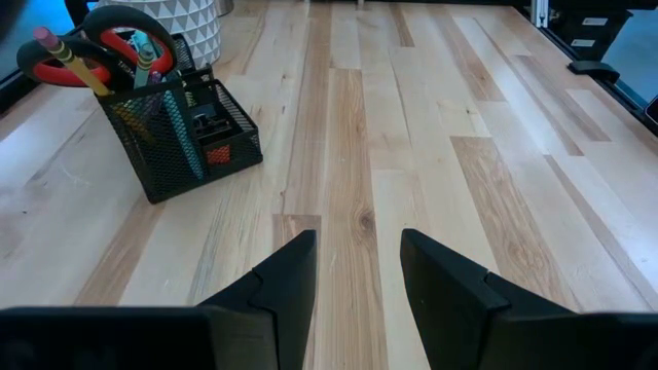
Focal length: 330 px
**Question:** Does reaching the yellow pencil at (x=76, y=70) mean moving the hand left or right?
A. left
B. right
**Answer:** A

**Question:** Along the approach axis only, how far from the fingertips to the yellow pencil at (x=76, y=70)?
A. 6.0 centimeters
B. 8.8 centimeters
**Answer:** B

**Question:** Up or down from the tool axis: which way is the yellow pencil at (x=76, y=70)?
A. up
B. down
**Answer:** A

